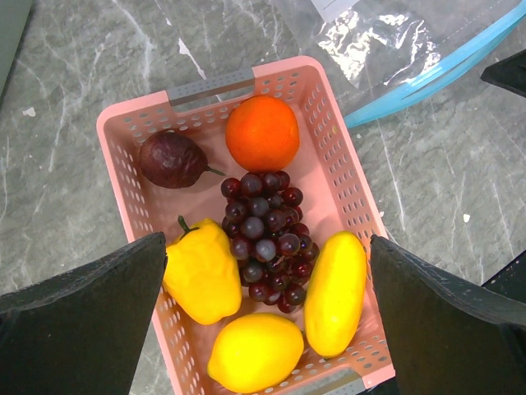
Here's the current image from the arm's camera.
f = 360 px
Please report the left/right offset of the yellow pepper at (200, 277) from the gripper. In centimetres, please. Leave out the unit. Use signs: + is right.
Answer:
-6
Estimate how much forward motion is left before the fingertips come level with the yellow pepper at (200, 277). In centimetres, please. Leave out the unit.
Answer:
6
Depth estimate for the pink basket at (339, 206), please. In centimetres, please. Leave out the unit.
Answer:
39
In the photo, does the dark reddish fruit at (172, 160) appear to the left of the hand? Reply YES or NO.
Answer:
YES.
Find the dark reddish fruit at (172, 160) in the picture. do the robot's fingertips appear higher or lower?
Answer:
Lower.
